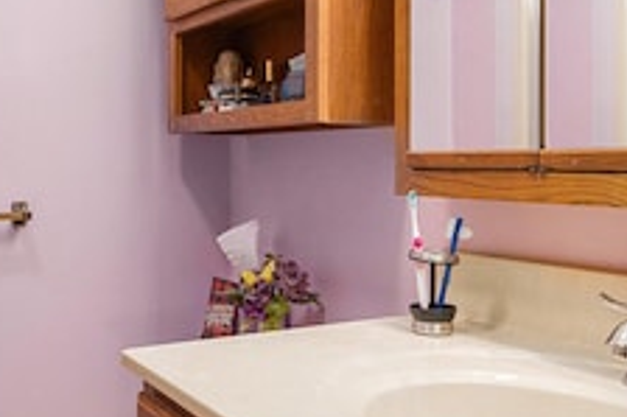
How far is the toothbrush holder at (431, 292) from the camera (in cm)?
120.4
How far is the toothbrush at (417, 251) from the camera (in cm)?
122.6
